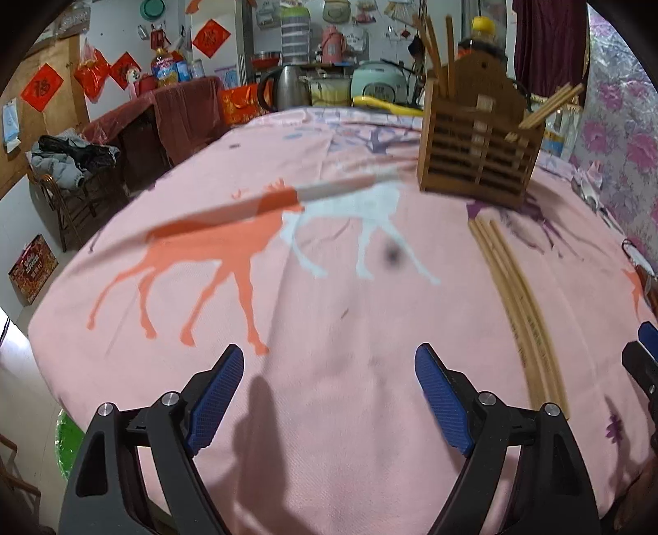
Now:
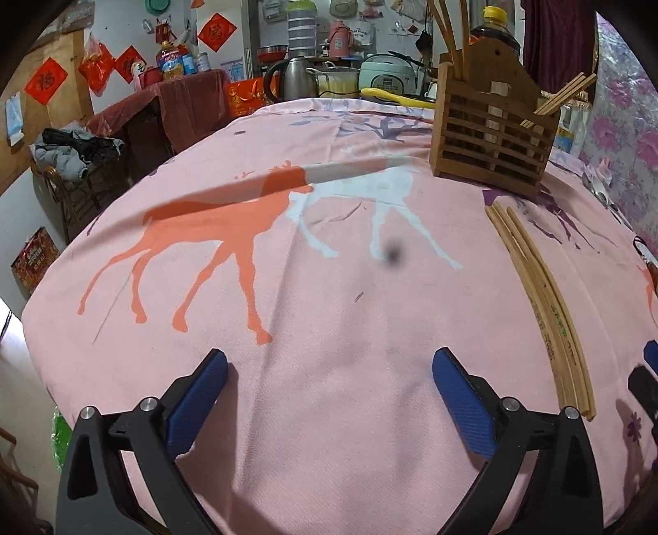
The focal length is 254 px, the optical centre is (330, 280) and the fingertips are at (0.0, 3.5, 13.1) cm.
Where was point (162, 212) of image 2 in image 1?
[164, 231]
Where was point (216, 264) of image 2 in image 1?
[217, 283]
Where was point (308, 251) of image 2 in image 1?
[300, 271]
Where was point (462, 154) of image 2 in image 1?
[447, 169]
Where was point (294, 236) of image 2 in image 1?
[287, 256]
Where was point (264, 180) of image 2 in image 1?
[259, 201]
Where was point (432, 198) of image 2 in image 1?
[417, 215]
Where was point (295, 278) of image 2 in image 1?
[289, 296]
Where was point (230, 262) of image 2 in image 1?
[230, 281]
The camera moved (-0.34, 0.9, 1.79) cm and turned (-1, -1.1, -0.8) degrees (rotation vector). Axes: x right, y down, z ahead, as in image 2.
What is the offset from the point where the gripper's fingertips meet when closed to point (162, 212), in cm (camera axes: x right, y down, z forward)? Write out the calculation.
In image 1: (164, 231)
Lens distortion: too large to triangulate
Depth: about 19.5 cm
Right of the camera: about -15.8 cm
Down from the camera: about -6.4 cm
From the fingertips = (right, down, depth) - fingertips = (-15.8, -6.4, 19.5) - (0.0, 3.5, 13.1) = (-15.8, -9.9, 6.4) cm
Between the fingers? no
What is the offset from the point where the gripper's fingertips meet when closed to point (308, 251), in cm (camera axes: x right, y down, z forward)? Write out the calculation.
In image 1: (300, 271)
Lens distortion: small
Without the rotation = (300, 271) rotated by (1, 1.1, 0.8) degrees = (305, 266)
Shift in y = 266 - 251 = 15 px
Pixels from centre = 266 - 280 = -14 px
Depth = (focal length * move down - pixels from centre * move ahead) / shift = (254 * 0.9 - (-14) * 1.79) / 15 = (228.6 - (-25.06)) / 15 = 253.66 / 15 = 16.9 cm
Right of the camera = (x - centre x) * depth / focal length = (308 - 330) * 16.9 / 254 = -1.5 cm
Down from the camera = (y - centre y) * depth / focal length = (251 - 280) * 16.9 / 254 = -1.9 cm
From the fingertips = (right, down, depth) - fingertips = (-1.5, -1.9, 16.9) - (0.0, 3.5, 13.1) = (-1.5, -5.4, 3.8) cm
Between the fingers? no
